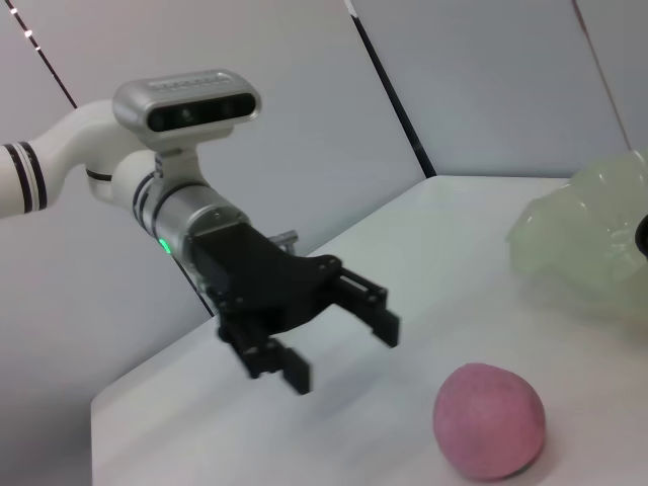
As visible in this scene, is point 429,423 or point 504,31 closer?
point 429,423

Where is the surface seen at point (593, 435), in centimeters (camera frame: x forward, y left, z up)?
(35.2, -14.9, -10.9)

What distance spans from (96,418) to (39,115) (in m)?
0.384

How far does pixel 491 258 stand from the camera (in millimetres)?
615

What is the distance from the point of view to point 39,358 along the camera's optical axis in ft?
2.655

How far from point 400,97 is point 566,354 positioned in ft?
1.953

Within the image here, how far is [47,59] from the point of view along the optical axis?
0.779 metres

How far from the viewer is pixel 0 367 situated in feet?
2.606

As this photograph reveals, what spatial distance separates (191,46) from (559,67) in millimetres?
476

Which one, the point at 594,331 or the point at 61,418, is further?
the point at 61,418

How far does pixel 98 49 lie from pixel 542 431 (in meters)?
0.709

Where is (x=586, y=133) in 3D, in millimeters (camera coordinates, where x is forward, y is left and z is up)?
(646, -267, 116)

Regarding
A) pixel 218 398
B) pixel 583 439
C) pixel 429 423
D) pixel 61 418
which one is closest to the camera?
pixel 583 439

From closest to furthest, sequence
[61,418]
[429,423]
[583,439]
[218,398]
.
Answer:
1. [583,439]
2. [429,423]
3. [218,398]
4. [61,418]

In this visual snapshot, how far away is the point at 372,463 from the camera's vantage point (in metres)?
0.424

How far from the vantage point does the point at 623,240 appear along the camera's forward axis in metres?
0.514

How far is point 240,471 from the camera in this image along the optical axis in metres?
0.494

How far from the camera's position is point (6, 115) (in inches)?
30.26

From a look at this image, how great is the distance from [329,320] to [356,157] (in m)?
0.347

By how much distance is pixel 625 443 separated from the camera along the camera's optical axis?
1.103 ft

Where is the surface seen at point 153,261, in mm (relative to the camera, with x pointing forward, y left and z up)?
(845, 243, -24)

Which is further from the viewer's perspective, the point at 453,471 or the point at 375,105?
the point at 375,105

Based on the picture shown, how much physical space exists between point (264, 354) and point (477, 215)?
17.48 inches
